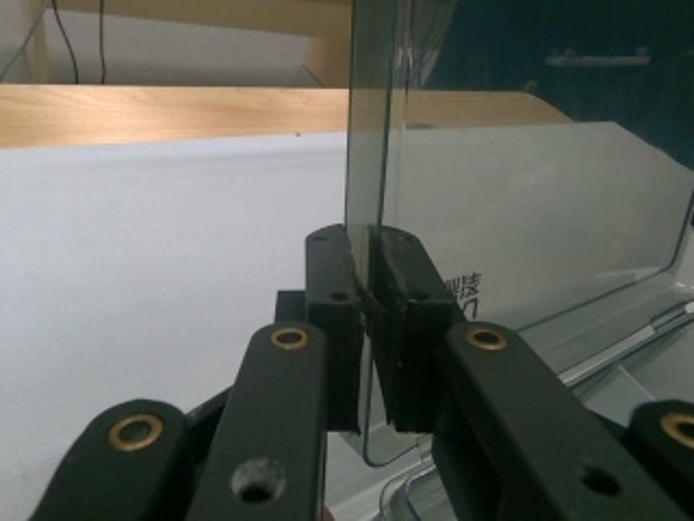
Camera-to-spot at pixel <339, 407> range? Use a full sentence.
Answer: The distance between the camera and the spot at pixel <339, 407> comes out to 85 mm.
Ranking the spot at pixel <139, 220> and the spot at pixel <94, 126> by distance from the camera, which comes out farther? Use a full sentence.
Answer: Ranking the spot at pixel <139, 220> and the spot at pixel <94, 126> by depth, the farther comes out as the spot at pixel <94, 126>.
Of the two, the spot at pixel <523, 116> and the spot at pixel <304, 46>, which is closest to the camera? Use a full sentence.
Answer: Of the spot at pixel <523, 116> and the spot at pixel <304, 46>, the camera is closer to the spot at pixel <523, 116>.
Range to the spot at pixel <202, 179>? Use a full sentence.
Answer: The distance between the camera and the spot at pixel <202, 179> comes out to 232 mm.
please estimate depth for the spot at pixel <627, 181>
Use a full sentence.
Answer: In camera coordinates, the spot at pixel <627, 181> has a depth of 200 mm.
